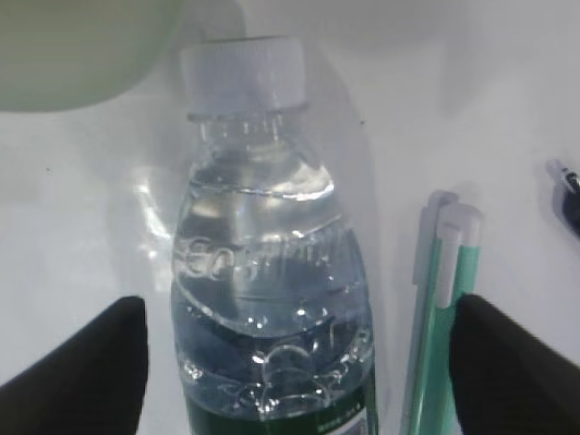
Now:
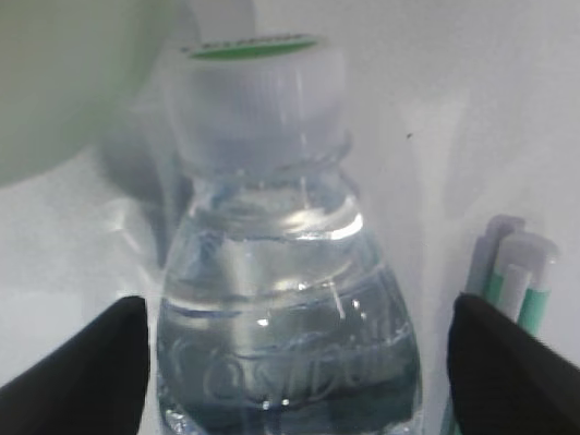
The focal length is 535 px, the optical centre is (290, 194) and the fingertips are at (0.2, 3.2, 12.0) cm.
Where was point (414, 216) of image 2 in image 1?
[370, 187]
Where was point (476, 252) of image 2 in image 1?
[422, 220]
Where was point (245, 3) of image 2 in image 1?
[237, 16]
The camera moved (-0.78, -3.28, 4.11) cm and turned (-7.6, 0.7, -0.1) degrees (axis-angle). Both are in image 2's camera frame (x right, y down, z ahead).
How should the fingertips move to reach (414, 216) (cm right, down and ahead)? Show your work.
In image 1: (370, 187)
Lens distortion: small
Corrected for the turn = (370, 187) rotated by (7.6, -0.7, 0.1) degrees = (364, 116)
Disparity in y = 116 - 216 = -100 px
Pixels from centre = 116 - 194 = -78 px
Depth = (focal length * move down - pixels from centre * move ahead) / disparity = (535 * (-3.28) - (-78) * 4.11) / (-100) = (-1754.8 - (-320.58)) / (-100) = -1434.22 / (-100) = 14.3 cm
Right of the camera = (x - centre x) * depth / focal length = (414 - 290) * 14.3 / 535 = 3.3 cm
Down from the camera = (y - centre y) * depth / focal length = (216 - 194) * 14.3 / 535 = 0.6 cm
From the fingertips = (right, down, depth) - fingertips = (3.3, 0.6, 14.3) - (0.2, 3.2, 12.0) = (3.1, -2.6, 2.3) cm
Would closing now pinch that exact spot? no
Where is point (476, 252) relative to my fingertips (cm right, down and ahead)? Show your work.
In image 1: (422, 220)
Lens distortion: small
Corrected for the turn = (422, 220) rotated by (7.6, -0.7, 0.1) degrees = (415, 149)
Disparity in y = 149 - 252 = -103 px
Pixels from centre = 149 - 194 = -45 px
Depth = (focal length * move down - pixels from centre * move ahead) / disparity = (535 * (-3.28) - (-45) * 4.11) / (-103) = (-1754.8 - (-184.95)) / (-103) = -1569.85 / (-103) = 15.2 cm
Right of the camera = (x - centre x) * depth / focal length = (476 - 290) * 15.2 / 535 = 5.3 cm
Down from the camera = (y - centre y) * depth / focal length = (252 - 194) * 15.2 / 535 = 1.6 cm
From the fingertips = (right, down, depth) - fingertips = (5.3, 1.6, 15.2) - (0.2, 3.2, 12.0) = (5.1, -1.6, 3.2) cm
Would closing now pinch that exact spot? no
